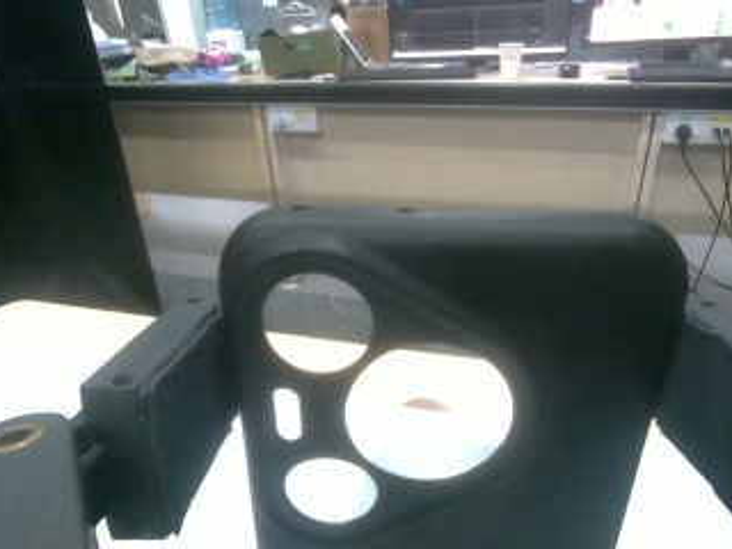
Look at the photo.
- Note to self: check how much farther point (92, 284) is from the camera than the phone case at (451, 378).
(1) 110 cm
(2) 50 cm
- 1
- Would point (669, 120) be farther from the viewpoint than point (140, 458)?
(1) Yes
(2) No
- 1
- closer one? point (243, 140) / point (717, 257)
(1) point (243, 140)
(2) point (717, 257)
- 2
- What's the distance to point (417, 193) from the camera position?
(1) 118 cm
(2) 234 cm
(3) 167 cm
(4) 84 cm
- 3
- Estimate the distance from the camera to point (540, 51).
(1) 163 cm
(2) 262 cm
(3) 422 cm
(4) 678 cm
- 1
